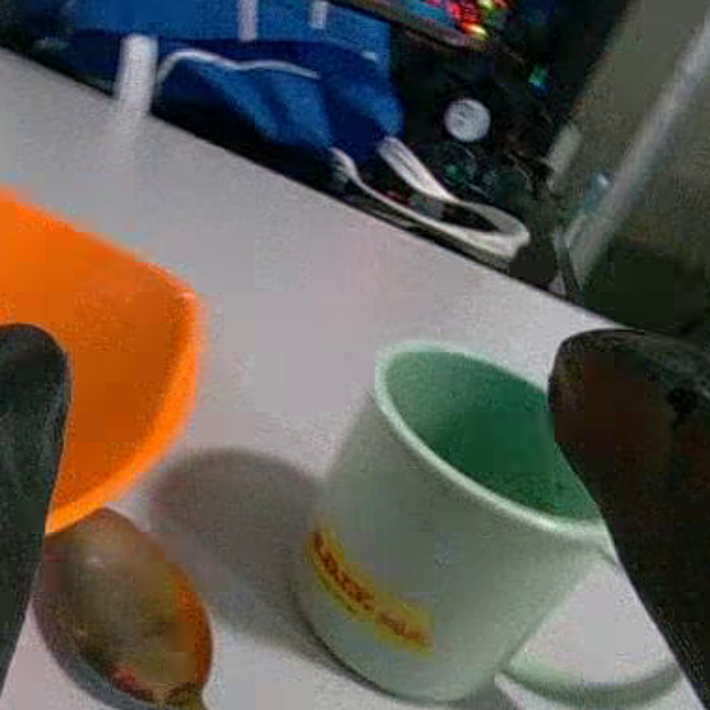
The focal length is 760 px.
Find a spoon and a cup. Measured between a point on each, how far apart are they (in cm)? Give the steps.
Spoon: at (128, 607), depth ≈ 21.1 cm
Cup: at (456, 527), depth ≈ 18.6 cm
Gap across the image ≈ 9.0 cm
Depth gap = 21.1 − 18.6 = 2.5 cm
Total distance = √(gap across the image² + depth gap²) = √(9.0² + 2.5²) = 9.3 cm
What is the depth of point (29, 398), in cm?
8.2
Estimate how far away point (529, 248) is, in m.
0.711
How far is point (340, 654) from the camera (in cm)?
21.8
